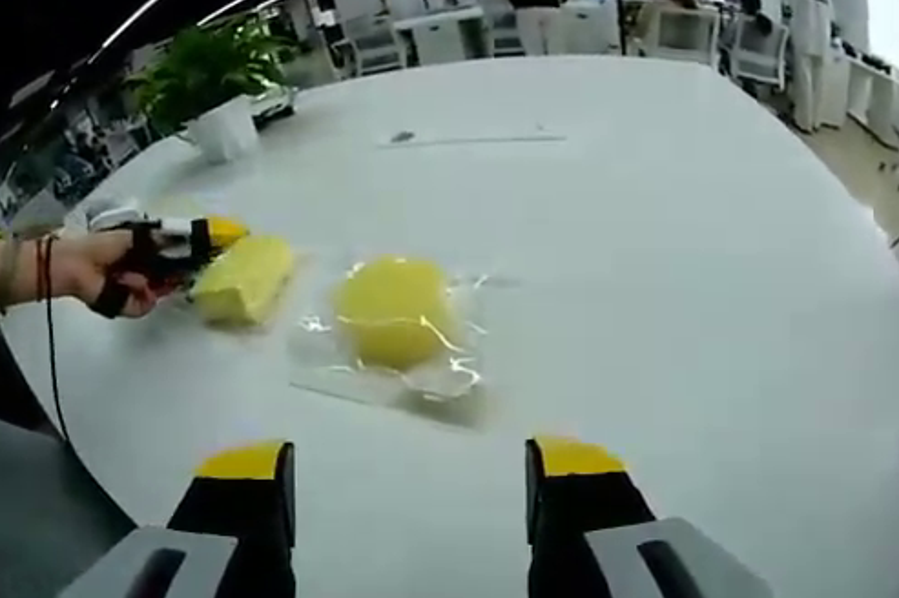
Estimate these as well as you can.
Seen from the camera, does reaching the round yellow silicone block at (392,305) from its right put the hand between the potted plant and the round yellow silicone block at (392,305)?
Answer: no
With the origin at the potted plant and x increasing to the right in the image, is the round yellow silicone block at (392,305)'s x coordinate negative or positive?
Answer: positive
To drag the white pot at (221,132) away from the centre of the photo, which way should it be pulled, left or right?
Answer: left
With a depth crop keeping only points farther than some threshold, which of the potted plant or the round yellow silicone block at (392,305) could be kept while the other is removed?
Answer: the potted plant
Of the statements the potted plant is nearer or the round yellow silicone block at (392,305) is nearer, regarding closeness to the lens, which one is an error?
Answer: the potted plant is nearer
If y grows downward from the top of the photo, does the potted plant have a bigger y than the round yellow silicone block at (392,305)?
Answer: no
